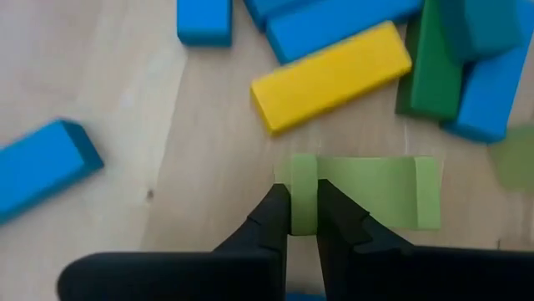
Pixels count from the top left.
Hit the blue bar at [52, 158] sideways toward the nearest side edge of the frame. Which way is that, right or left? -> left
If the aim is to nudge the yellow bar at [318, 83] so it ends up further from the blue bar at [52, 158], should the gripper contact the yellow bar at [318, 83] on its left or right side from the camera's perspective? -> left
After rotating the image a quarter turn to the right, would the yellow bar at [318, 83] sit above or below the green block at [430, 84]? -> above
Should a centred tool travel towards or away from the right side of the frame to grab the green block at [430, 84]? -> towards
